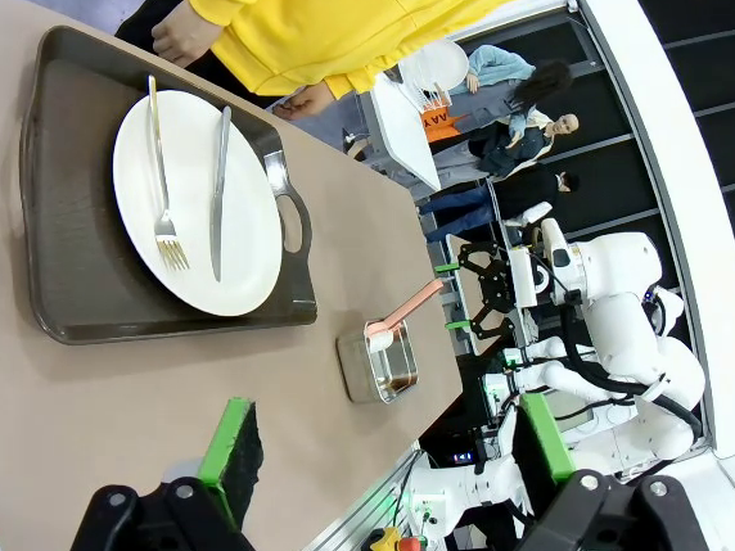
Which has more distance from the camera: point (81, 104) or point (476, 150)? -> Point (476, 150).
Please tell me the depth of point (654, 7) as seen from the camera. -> About 331 centimeters.
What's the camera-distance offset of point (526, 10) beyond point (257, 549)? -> About 337 centimeters.
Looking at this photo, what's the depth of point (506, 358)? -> About 259 centimeters.
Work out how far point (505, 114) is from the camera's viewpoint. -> About 309 centimeters.
